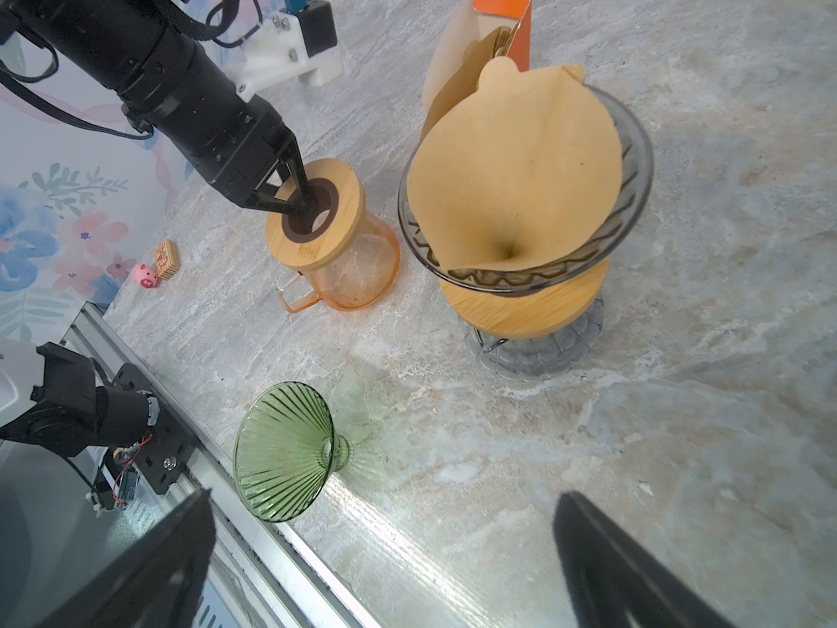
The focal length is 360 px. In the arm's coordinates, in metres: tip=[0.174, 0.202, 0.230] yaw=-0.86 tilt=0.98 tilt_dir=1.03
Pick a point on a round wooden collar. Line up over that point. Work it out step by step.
Round wooden collar: pixel (511, 317)
Going straight down, the gripper lands at: (502, 494)
Offset right in the image ≈ 0.032 m
Offset up in the image ≈ 0.088 m
Image right, in the arm's axes = (cos(yaw), sin(yaw)) = (cos(-0.86), sin(-0.86)) = (0.652, -0.758)
Image up, in the arm's axes = (-sin(yaw), cos(yaw)) = (0.758, 0.652)
Move = offset right × image right + offset up × image up = 0.032 × (0.652, -0.758) + 0.088 × (0.758, 0.652) = (0.088, 0.033) m
Target = tip + move = (0.174, 0.202) + (0.088, 0.033) = (0.262, 0.235) m
Length of the move = √(0.088² + 0.033²) = 0.094 m
Lined up already (within 0.02 m)? 0.094 ≥ 0.02, so no
